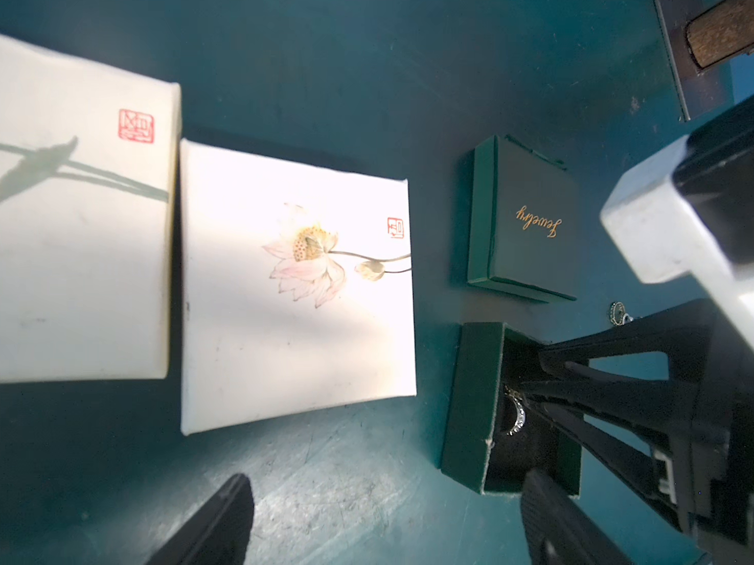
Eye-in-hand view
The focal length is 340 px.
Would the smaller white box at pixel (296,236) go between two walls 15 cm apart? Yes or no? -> Yes.
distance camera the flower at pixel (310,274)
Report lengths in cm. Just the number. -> 12.6
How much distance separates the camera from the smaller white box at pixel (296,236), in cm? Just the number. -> 12.5
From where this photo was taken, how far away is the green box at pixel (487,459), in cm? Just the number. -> 16.8
